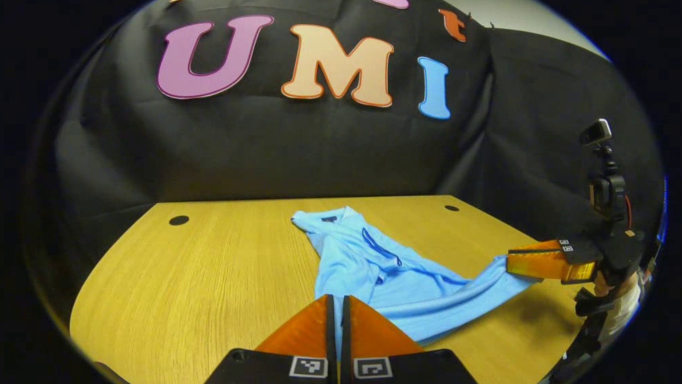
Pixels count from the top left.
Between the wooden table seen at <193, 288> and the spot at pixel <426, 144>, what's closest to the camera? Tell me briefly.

The wooden table seen at <193, 288>, it seems.

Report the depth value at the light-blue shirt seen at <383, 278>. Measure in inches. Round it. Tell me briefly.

Close to 11in.

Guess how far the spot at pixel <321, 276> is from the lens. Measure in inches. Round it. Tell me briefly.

Estimated at 11in.

